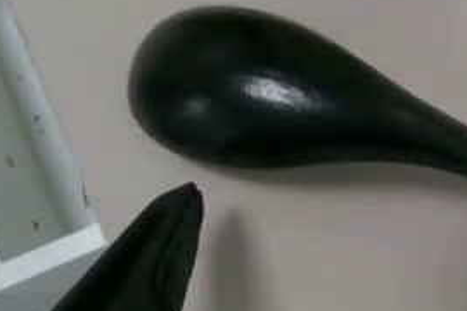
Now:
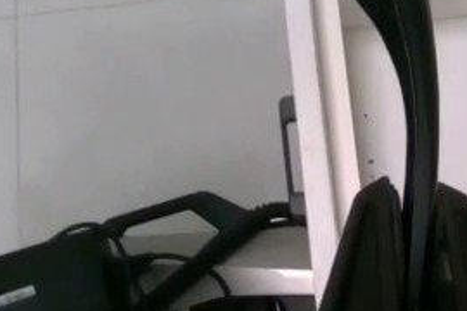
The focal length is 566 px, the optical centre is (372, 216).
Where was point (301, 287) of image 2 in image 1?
[54, 257]
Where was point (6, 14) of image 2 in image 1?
out of view
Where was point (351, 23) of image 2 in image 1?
out of view
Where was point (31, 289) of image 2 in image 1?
out of view
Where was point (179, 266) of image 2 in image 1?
out of view
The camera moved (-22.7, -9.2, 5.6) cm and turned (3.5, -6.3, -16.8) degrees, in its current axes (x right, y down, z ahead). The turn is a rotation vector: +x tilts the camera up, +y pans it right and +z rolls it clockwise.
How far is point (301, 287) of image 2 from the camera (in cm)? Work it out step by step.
Match in image 1: (54, 257)
Lens distortion: small
Without the rotation = (54, 257) rotated by (-3.5, 6.3, 16.8) degrees = (127, 208)
Parallax in x = 127 − 301 = -174 px
Pixels from centre = 127 − 372 = -245 px
Depth = (focal length × move right − pixels from centre × move ahead) / parallax = (566 × (-22.7) − (-245) × 5.6) / (-174) = (-12848.2 − (-1372)) / (-174) = -11476.2 / (-174) = 66.0 cm
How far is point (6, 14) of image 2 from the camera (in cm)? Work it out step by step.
Match in image 1: out of view, so can't triangulate
Estimated depth ≈ 96.6 cm
